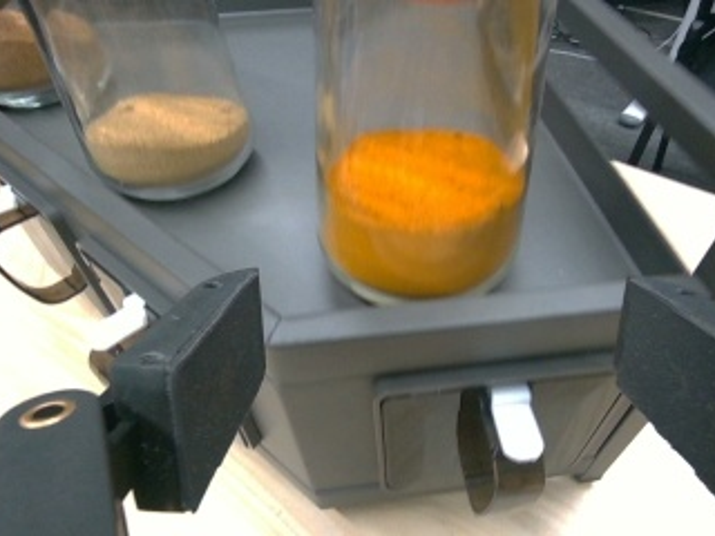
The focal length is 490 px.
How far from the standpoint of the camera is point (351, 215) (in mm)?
131

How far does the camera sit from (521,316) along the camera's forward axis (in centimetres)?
12.4

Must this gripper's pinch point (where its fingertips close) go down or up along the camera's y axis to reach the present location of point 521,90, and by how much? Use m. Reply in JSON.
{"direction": "up", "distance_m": 0.047}

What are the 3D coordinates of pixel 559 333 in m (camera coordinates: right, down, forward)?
(0.056, 0.018, 0.130)

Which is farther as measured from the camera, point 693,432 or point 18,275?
point 18,275

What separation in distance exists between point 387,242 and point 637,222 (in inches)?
3.46

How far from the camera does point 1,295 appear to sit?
0.339 m

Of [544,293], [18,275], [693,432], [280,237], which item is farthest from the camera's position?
[18,275]

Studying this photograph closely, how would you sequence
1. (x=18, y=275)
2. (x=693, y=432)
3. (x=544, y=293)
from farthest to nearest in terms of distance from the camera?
(x=18, y=275), (x=544, y=293), (x=693, y=432)

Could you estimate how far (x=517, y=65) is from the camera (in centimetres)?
10.3

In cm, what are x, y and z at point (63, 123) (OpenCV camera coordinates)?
(-13.9, -6.8, 24.0)

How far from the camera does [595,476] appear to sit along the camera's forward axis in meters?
0.215

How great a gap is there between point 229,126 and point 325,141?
0.075 m

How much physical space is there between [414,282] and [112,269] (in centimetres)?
10.9

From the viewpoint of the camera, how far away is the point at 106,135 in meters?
0.172

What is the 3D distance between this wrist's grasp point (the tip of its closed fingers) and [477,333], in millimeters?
23

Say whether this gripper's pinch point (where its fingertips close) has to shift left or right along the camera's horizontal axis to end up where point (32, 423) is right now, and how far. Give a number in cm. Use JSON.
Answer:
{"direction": "left", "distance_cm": 5.5}

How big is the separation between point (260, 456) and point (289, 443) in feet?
0.286

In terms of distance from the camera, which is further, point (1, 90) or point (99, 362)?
point (1, 90)

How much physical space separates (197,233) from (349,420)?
87mm

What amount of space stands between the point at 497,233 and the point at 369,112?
48 mm

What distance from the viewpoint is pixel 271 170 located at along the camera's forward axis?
8.12 inches

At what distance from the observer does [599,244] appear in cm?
16.5

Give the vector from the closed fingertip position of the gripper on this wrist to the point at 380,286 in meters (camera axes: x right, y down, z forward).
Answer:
(-0.011, -0.001, 0.028)

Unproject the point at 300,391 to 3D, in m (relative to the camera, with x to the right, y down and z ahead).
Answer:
(-0.016, 0.035, 0.138)

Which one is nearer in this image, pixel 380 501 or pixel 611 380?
pixel 611 380

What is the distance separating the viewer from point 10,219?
0.744 feet
